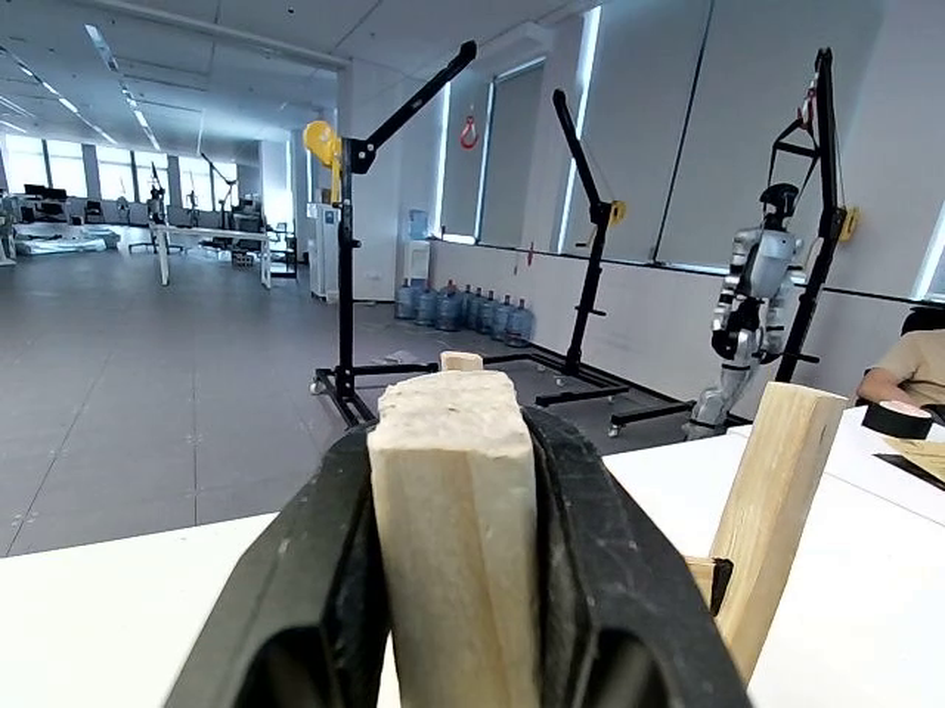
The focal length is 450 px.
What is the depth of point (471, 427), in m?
0.069
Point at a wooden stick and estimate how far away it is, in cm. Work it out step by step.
Pixel: (451, 441)
Endpoints: (382, 550), (534, 534)
Apparent size = √((534 - 382)² + (550 - 534)²) = 153 px
Physical size ≈ 2.2 cm
Distance from the camera = focal length × physical size / apparent size = 450 × 2.2 / 153 = 6.5 cm
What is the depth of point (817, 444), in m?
0.178
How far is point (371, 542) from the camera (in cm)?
6.4
